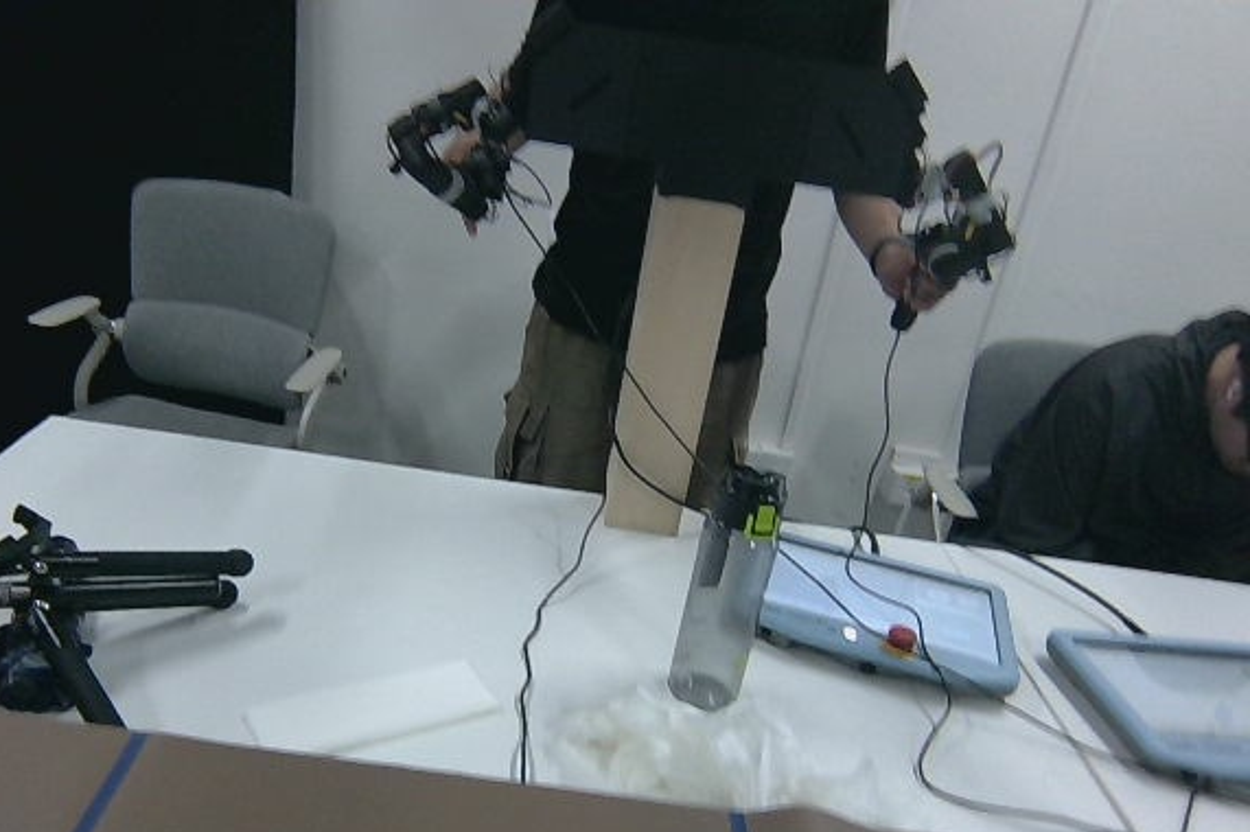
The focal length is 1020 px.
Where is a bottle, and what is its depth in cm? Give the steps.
Pixel: (732, 570)
Edges: (692, 580), (762, 597)
Size in the image = √((762 - 692)² + (597 - 580)²) = 72 px
True size ≈ 6.3 cm
Depth = focal length × true size / size in the image = 1020 × 6.3 / 72 = 89.2 cm
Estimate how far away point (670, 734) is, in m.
0.818
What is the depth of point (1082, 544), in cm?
166.7
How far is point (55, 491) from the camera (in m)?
1.143
